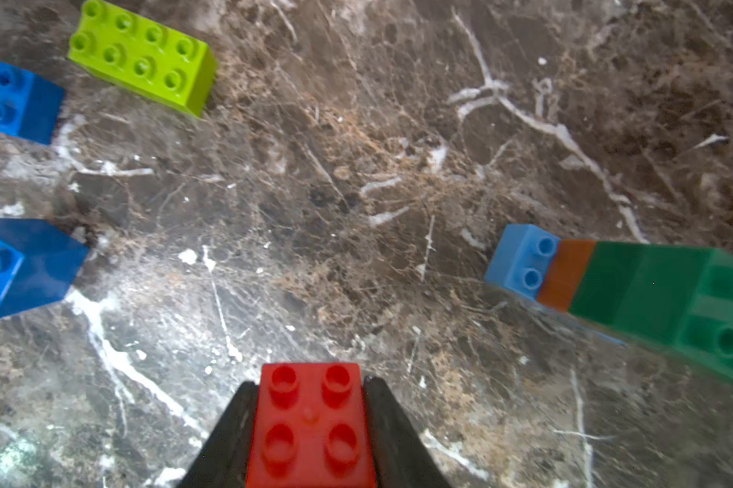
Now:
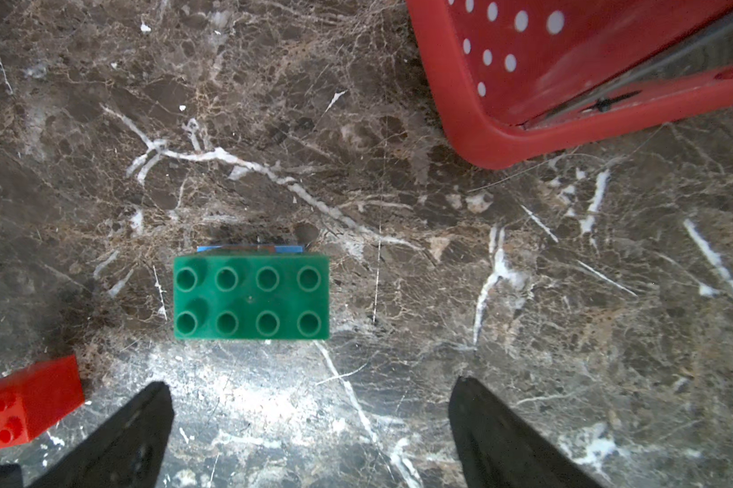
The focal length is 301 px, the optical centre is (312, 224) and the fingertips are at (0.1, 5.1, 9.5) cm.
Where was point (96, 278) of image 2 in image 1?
[362, 196]
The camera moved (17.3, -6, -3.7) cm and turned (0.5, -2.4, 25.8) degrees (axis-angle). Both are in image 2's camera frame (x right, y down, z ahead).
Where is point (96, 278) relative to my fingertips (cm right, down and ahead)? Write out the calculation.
Same point in image 1: (362, 196)
Lens distortion: small
Without the rotation = (362, 196) rotated by (-0.5, 2.4, -25.8) degrees = (358, 177)
Disparity in x = 358 − 96 = 262 px
Pixels from centre = 358 − 312 = 46 px
Depth = (focal length × move right − pixels from centre × move ahead) / disparity = (301 × 17.3 − 46 × (-3.7)) / 262 = (5207.3 − (-170.2)) / 262 = 5377.5 / 262 = 20.5 cm
Right of the camera ≈ -14.7 cm
Down from the camera ≈ 3.4 cm
From the fingertips = (right, down, depth) − fingertips = (-14.7, 3.4, 20.5) − (0.1, 5.1, 9.5) = (-14.8, -1.7, 11.0) cm
Would the fingertips close on that exact spot? no
